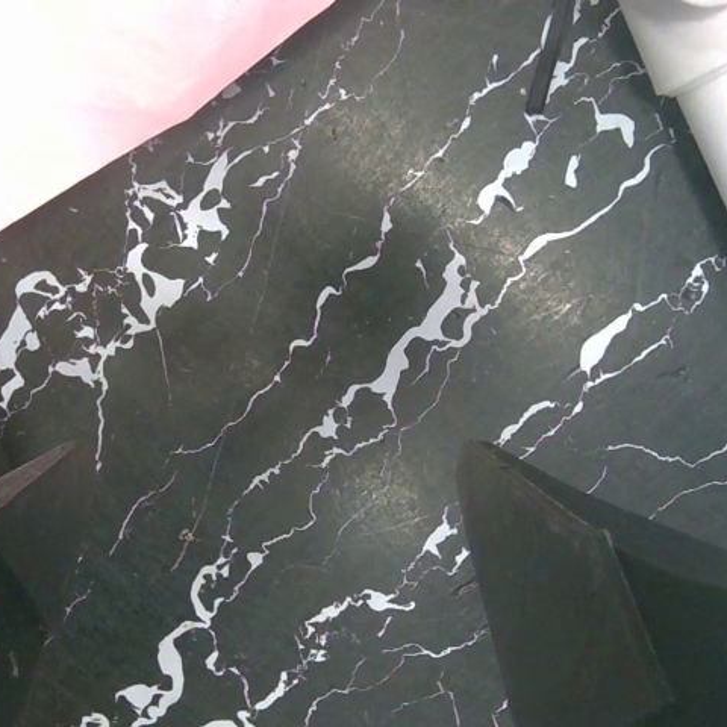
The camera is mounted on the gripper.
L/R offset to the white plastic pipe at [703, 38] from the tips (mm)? right by 134 millimetres
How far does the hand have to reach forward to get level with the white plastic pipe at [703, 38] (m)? 0.114 metres
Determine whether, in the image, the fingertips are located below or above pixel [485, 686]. above
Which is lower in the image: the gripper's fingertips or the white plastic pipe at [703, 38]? the gripper's fingertips
